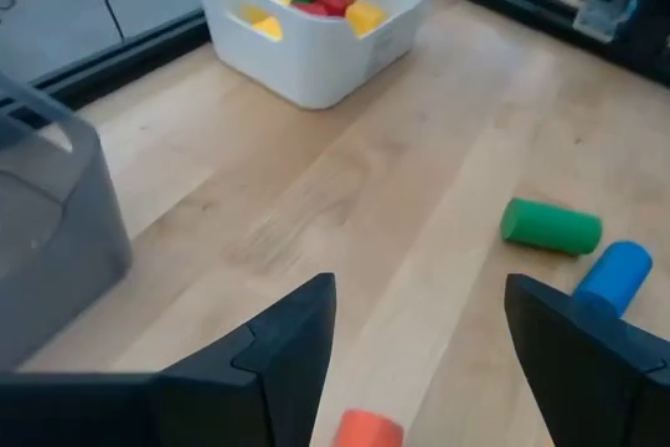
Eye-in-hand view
Are the robot's fingers to the right of the blue cylinder?
A) Yes
B) No
B
Does moving the gripper forward 400 millimetres result in the fingertips passing the green block at <550, 227>?
A) Yes
B) No
A
Is it necessary for the green block at <550, 227> to move right to become aligned with the motionless gripper?
A) No
B) Yes
A
